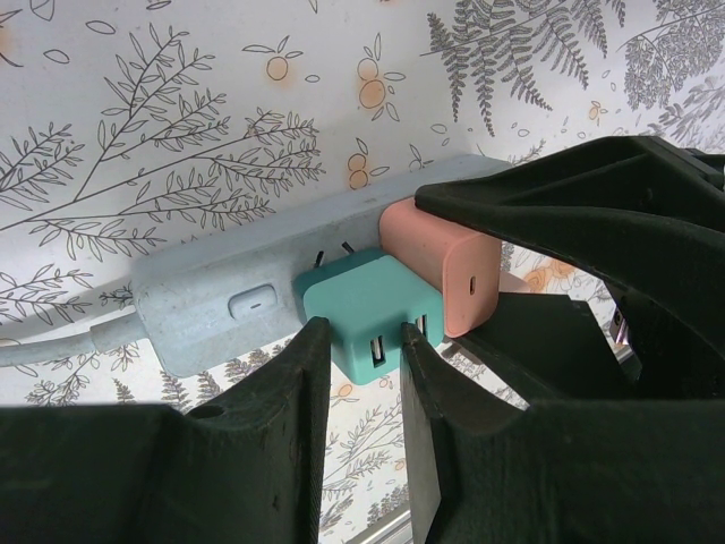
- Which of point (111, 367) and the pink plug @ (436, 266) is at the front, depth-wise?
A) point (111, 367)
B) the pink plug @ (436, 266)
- B) the pink plug @ (436, 266)
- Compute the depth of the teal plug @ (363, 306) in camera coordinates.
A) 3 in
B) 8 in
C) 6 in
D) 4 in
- C) 6 in
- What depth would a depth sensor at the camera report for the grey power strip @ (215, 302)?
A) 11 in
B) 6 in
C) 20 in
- B) 6 in
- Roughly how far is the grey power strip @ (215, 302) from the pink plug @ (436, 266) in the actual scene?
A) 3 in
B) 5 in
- A) 3 in
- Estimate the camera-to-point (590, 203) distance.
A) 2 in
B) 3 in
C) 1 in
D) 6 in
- D) 6 in
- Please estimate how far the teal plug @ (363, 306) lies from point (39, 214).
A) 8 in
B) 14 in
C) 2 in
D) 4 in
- D) 4 in
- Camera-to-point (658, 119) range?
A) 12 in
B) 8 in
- A) 12 in
